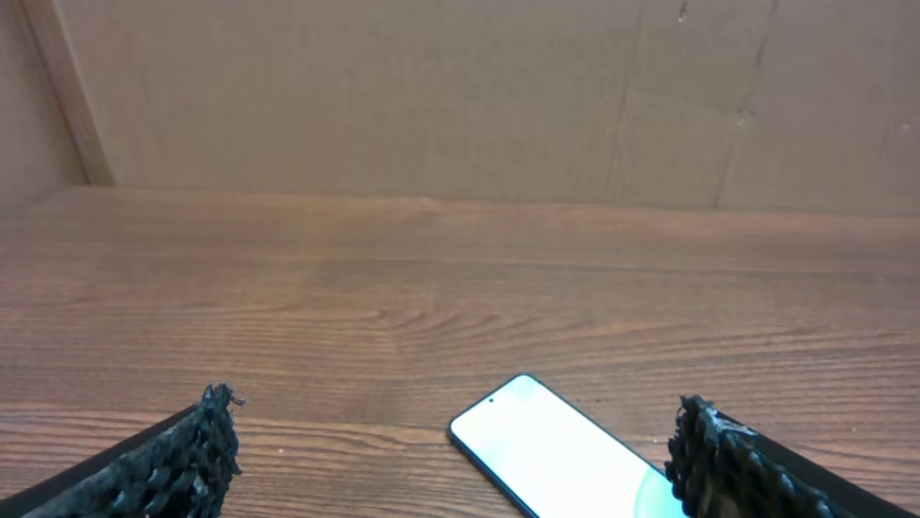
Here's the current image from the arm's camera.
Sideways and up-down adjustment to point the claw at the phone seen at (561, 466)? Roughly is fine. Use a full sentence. The offset is 59 mm to the right and 157 mm down.
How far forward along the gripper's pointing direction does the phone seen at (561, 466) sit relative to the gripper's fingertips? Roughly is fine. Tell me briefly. Still 121 mm.
